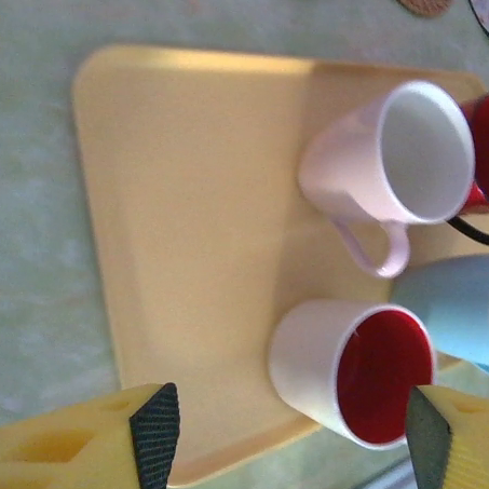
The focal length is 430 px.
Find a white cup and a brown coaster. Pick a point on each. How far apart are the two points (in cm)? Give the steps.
White cup: at (376, 171), depth ≈ 22.8 cm
Brown coaster: at (417, 3), depth ≈ 38.7 cm
Gap in the image plane ≈ 19.7 cm
Depth gap = 38.7 − 22.8 = 15.9 cm
Straight-line distance = √(gap in the image plane² + depth gap²) = √(19.7² + 15.9²) = 25.3 cm
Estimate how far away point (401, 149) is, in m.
0.297
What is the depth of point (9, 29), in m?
0.230
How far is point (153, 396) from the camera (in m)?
0.081
